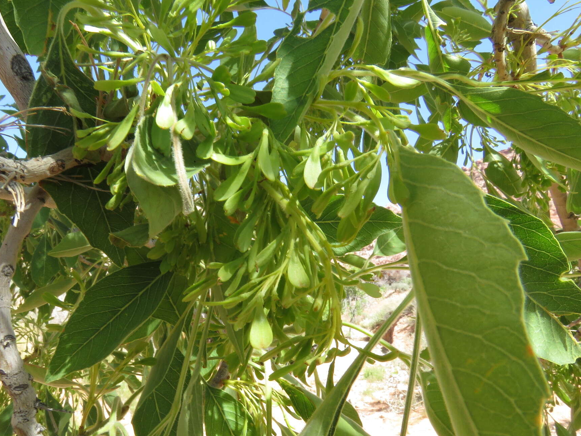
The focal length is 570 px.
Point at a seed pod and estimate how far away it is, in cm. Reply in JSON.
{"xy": [260, 330], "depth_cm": 17.5}
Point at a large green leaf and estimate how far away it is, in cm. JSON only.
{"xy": [161, 401], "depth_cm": 26.5}
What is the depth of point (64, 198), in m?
0.224
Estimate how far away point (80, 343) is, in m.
0.224
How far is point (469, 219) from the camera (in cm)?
13.3
